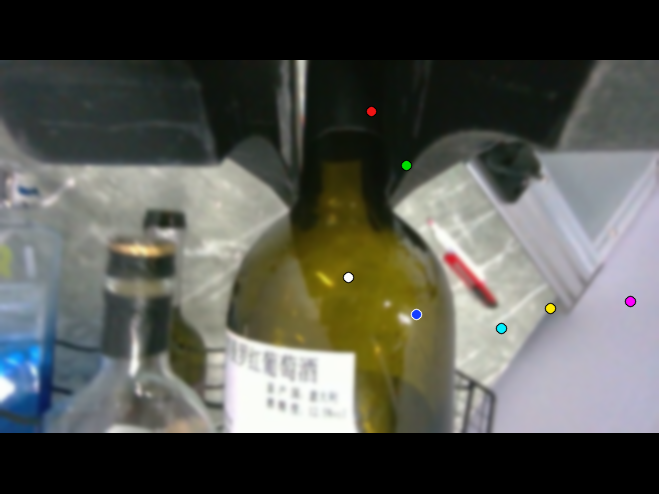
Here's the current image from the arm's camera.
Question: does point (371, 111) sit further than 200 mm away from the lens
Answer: no

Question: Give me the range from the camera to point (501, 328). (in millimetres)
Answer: That's 441 mm.

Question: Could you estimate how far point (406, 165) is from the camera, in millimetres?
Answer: It's about 89 mm away.

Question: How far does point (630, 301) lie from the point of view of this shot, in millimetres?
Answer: 427 mm, roughly.

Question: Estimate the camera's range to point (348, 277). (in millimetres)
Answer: Maybe 89 mm.

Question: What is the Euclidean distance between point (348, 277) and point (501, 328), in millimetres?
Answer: approx 431 mm

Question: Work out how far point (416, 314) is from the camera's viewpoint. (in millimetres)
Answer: Looks like 91 mm.

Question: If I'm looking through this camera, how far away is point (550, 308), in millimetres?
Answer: It's about 491 mm away.

